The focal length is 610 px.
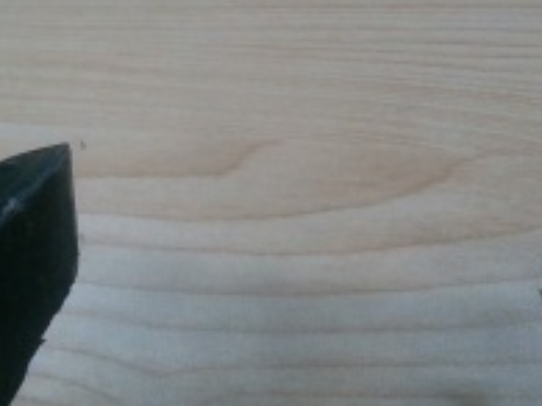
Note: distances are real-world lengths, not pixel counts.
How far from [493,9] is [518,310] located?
0.354ft

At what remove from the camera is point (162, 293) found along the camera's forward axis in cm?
14.0

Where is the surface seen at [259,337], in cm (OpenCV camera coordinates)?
(-0.3, 2.8, 13.2)

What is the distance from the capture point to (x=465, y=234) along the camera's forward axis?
14.4 centimetres

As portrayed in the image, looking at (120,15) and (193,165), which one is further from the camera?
(120,15)

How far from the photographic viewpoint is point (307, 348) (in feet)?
0.425

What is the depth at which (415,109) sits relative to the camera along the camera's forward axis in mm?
170

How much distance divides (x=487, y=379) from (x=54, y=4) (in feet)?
0.615

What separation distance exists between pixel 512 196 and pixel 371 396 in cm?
6.2

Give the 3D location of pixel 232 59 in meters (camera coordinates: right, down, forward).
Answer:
(-0.012, -0.045, 0.188)

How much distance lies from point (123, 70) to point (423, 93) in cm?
9.3

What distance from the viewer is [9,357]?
0.076 m

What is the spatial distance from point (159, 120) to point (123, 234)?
0.130 feet

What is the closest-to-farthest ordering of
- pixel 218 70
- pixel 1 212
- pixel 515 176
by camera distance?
pixel 1 212 → pixel 515 176 → pixel 218 70

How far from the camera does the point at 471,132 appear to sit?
6.43 inches

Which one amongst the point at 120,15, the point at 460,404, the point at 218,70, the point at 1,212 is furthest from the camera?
the point at 120,15

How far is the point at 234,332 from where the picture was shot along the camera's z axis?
0.133 metres

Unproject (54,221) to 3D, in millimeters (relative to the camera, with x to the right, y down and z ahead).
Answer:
(-31, 3, 87)

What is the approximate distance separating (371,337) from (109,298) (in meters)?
0.059

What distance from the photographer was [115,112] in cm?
17.7

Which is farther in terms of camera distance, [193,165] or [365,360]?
[193,165]

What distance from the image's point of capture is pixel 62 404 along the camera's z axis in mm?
125

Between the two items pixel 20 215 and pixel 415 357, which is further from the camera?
pixel 415 357
